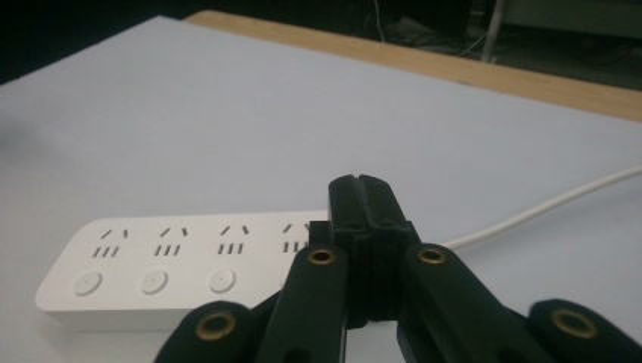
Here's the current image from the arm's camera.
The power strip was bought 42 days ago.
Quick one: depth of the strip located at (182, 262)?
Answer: Measured from the camera, the strip located at (182, 262) is 20.8 cm away.
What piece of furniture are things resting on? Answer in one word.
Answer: Table
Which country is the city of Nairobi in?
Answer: Nairobi is in Kenya.
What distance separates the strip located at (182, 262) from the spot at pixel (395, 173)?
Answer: The direct distance between the strip located at (182, 262) and the spot at pixel (395, 173) works out to 18.4 cm.
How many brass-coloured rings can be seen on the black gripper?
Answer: There are four brass-coloured rings on the gripper.
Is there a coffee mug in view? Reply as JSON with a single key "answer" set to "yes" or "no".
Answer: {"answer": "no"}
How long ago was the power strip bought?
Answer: 42 days ago
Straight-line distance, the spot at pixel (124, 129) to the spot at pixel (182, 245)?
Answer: Straight-line distance, the spot at pixel (124, 129) to the spot at pixel (182, 245): 22.6 cm.
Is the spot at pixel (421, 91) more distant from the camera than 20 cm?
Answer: Yes
